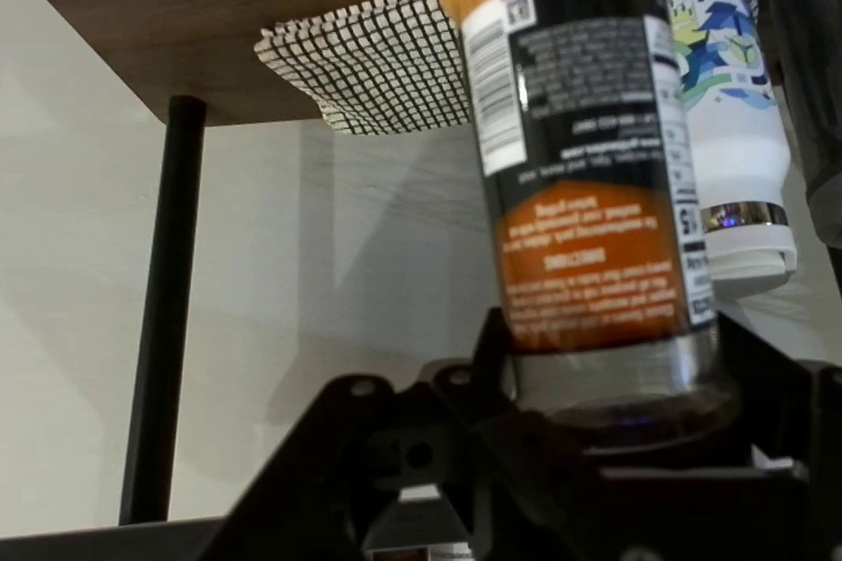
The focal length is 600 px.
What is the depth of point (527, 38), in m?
0.123
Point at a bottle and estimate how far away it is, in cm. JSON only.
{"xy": [573, 79], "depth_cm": 12.1}
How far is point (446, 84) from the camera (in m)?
0.467
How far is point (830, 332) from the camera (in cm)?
56.3
